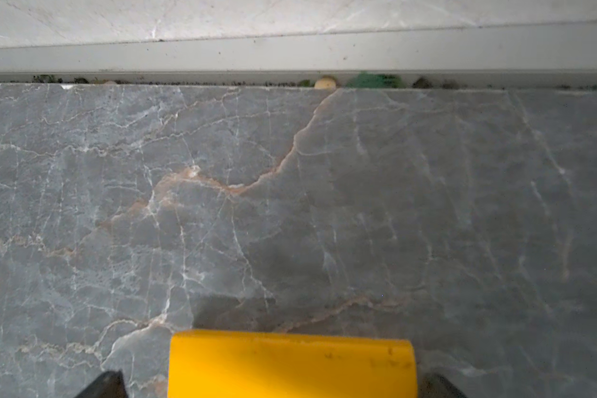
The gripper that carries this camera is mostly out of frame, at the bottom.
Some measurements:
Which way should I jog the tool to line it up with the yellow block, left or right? right
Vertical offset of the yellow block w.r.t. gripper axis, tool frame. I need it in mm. 11 millimetres down
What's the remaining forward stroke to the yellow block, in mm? 8 millimetres
